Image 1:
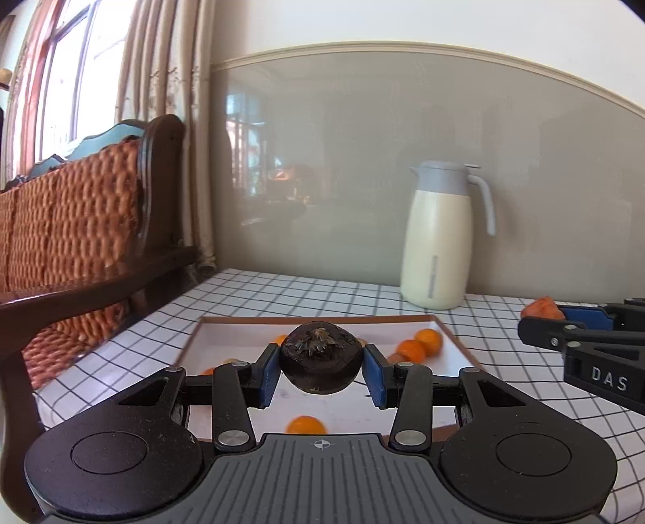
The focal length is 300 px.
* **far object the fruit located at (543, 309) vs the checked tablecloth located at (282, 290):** the checked tablecloth
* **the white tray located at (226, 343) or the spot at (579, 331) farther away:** the white tray located at (226, 343)
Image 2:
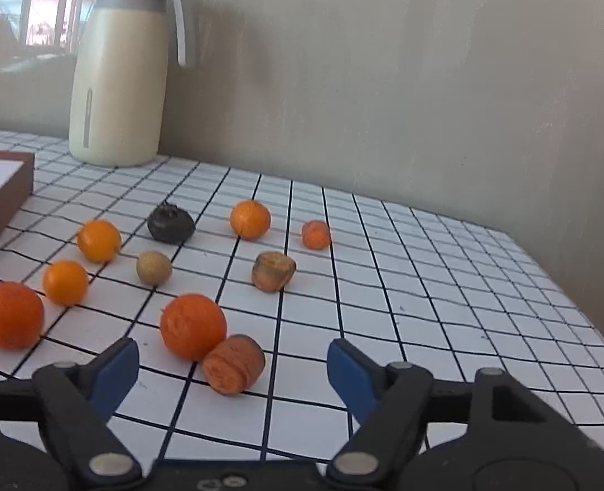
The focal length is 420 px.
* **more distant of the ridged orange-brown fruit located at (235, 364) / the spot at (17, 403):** the ridged orange-brown fruit located at (235, 364)
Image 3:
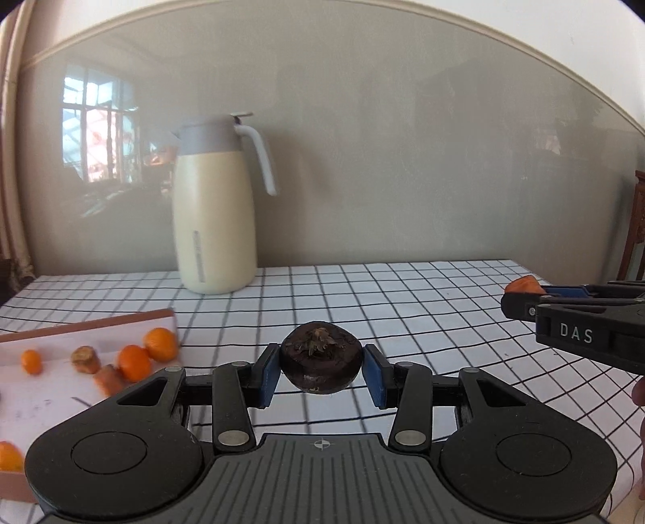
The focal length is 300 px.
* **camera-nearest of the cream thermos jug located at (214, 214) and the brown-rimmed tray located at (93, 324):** the brown-rimmed tray
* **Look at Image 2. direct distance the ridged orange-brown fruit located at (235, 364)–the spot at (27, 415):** 6 inches
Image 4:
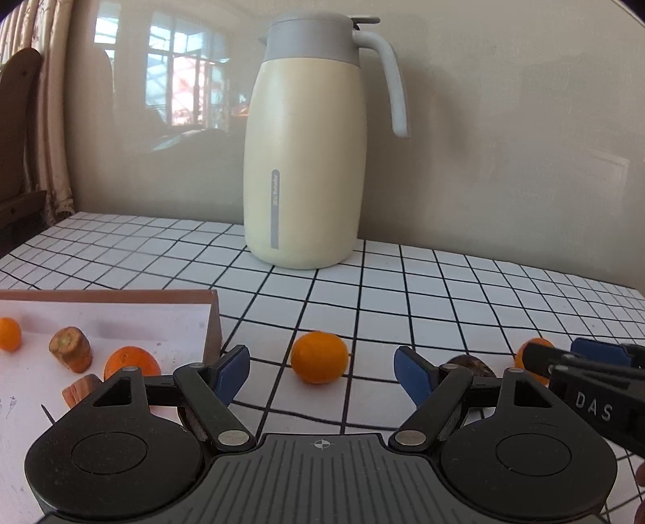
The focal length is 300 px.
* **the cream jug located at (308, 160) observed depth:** 10 inches
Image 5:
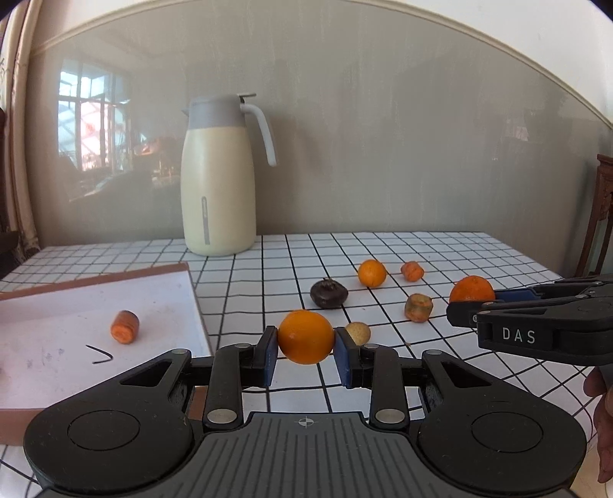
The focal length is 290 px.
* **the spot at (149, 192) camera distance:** 21 inches
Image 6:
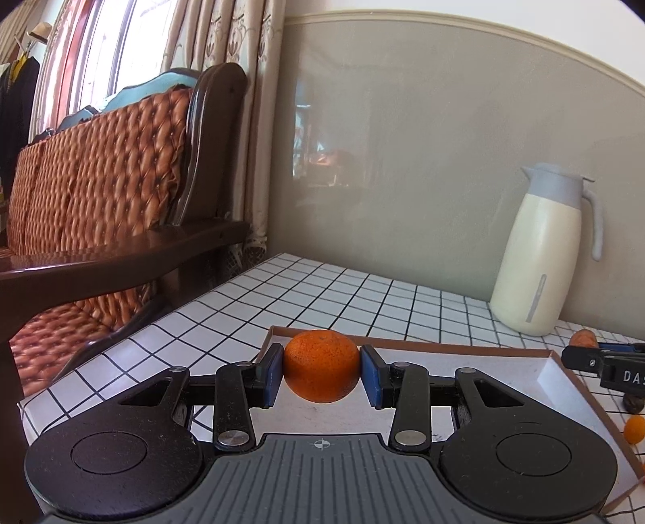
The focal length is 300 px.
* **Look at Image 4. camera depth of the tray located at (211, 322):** 7 inches
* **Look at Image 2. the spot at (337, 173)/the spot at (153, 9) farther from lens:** the spot at (337, 173)
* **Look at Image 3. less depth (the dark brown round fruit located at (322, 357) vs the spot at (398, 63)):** the dark brown round fruit located at (322, 357)
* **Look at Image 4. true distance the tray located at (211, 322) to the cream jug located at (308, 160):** 7 inches
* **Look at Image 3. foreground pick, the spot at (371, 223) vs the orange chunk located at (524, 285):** the orange chunk located at (524, 285)
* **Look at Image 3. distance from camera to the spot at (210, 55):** 17 inches
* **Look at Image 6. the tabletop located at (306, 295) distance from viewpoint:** 18 inches
